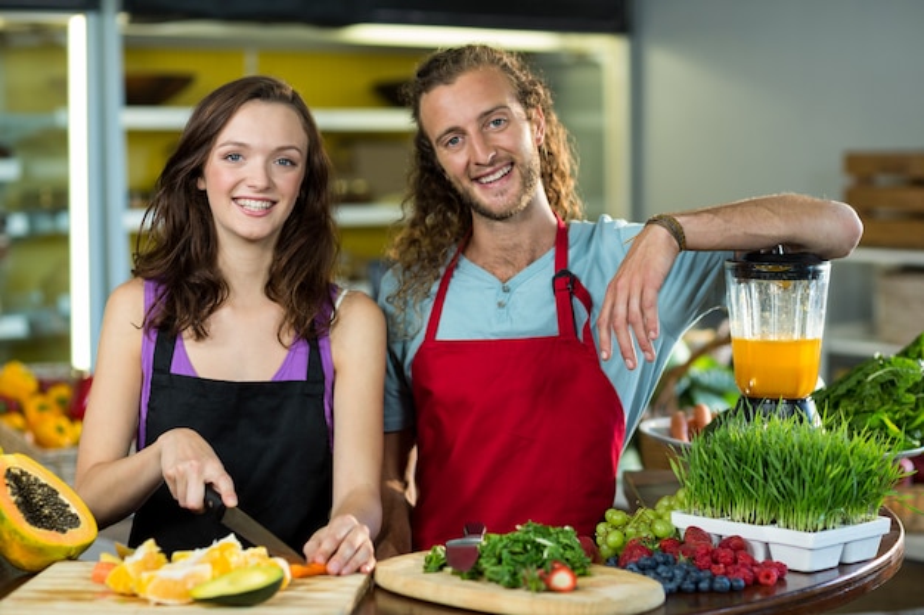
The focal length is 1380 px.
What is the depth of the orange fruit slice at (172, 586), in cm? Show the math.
Edges: (145, 580), (210, 579)
Real size ≈ 8.2 cm
Size in pixels = √((210 - 145)² + (580 - 579)²) = 65 px
Depth = focal length · real size / size in pixels = 1380 · 8.2 / 65 = 174.1 cm
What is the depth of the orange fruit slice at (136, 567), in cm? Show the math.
Edges: (153, 539), (109, 589)
Real size ≈ 8.7 cm
Size in pixels = √((153 - 109)² + (589 - 539)²) = 67 px
Depth = focal length · real size / size in pixels = 1380 · 8.7 / 67 = 179.2 cm
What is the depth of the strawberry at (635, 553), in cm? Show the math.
Edges: (618, 565), (651, 549)
Real size ≈ 5.1 cm
Size in pixels = √((651 - 618)² + (565 - 549)²) = 37 px
Depth = focal length · real size / size in pixels = 1380 · 5.1 / 37 = 190.2 cm
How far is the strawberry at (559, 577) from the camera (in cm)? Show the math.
Edges: (544, 577), (577, 577)
Real size ≈ 4.2 cm
Size in pixels = 577 - 544 = 33 px
Depth = focal length · real size / size in pixels = 1380 · 4.2 / 33 = 175.6 cm
